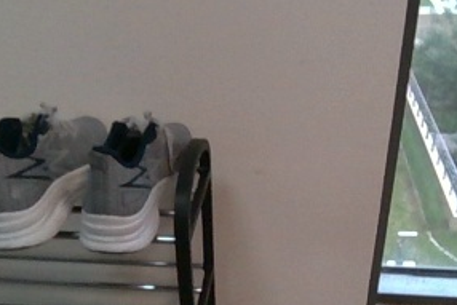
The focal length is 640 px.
**Question:** If the robot pushed the sneaker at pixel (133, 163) sideways toward the shoe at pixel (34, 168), would it push to the right or left, as seen by the camera?
**Answer:** left

**Question:** Which has fewer pixel columns between it and the image's right edge: the thick white sole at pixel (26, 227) or the sneaker?
**Answer:** the sneaker

**Question:** If the picture loses rows of pixels from its top, does the thick white sole outlast the sneaker?
**Answer:** yes

**Question:** In normalised coordinates running from -1 at the right edge to +1 at the left edge, is the thick white sole's horizontal coordinate positive or negative?
**Answer:** positive

